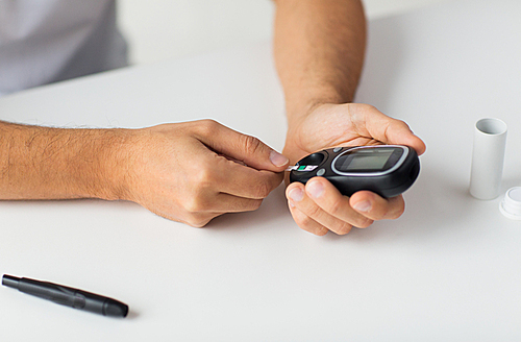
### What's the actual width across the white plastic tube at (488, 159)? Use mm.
22 mm

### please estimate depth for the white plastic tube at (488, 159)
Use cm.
51.4 cm

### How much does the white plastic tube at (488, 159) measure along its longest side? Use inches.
2.3 in

